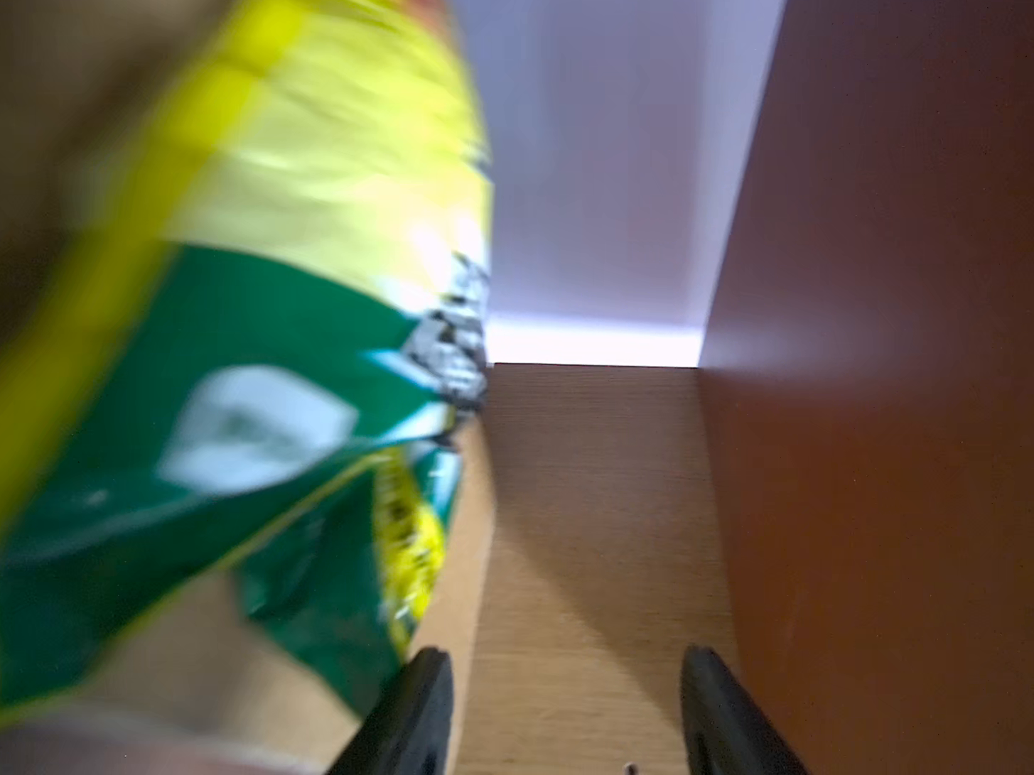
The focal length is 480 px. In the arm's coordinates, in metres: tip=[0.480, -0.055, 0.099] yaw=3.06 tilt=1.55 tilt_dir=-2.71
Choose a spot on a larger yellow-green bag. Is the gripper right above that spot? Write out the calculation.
Larger yellow-green bag: pixel (286, 279)
Where the gripper would land: (410, 642)
Offset right in the image ~ -0.038 m
Offset up in the image ~ 0.060 m
Image right, in the arm's axes = (cos(yaw), sin(yaw)) = (cos(3.06), sin(3.06)) = (-0.997, 0.082)
Image up, in the arm's axes = (-sin(yaw), cos(yaw)) = (-0.082, -0.997)
Move = offset right * image right + offset up * image up = -0.038 * (-0.997, 0.082) + 0.060 * (-0.082, -0.997) = (0.033, -0.063) m
New position = tip + move = (0.480, -0.055) + (0.033, -0.063) = (0.513, -0.118) m
Length of the move = sqrt(0.033**2 + (-0.063)**2) = 0.071 m
Lined up (within 0.02 m)? 0.071 >= 0.02, so no
